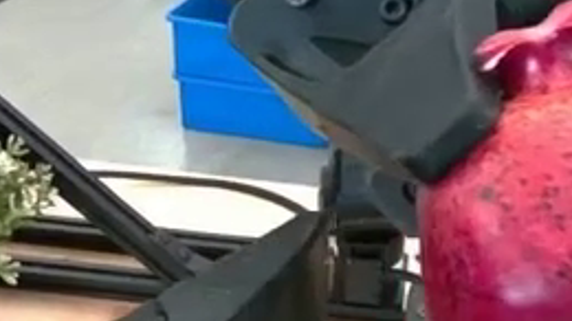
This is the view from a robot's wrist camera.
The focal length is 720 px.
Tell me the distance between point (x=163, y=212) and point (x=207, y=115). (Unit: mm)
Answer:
Roughly 1711 mm
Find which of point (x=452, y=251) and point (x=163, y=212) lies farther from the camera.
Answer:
Point (x=163, y=212)
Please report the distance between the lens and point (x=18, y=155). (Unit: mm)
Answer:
Roughly 537 mm
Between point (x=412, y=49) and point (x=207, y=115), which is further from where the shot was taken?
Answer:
Point (x=207, y=115)
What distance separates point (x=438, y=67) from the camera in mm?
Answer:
Roughly 87 mm
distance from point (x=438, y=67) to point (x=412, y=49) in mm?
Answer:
Roughly 10 mm
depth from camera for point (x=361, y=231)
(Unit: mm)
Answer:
Roughly 544 mm
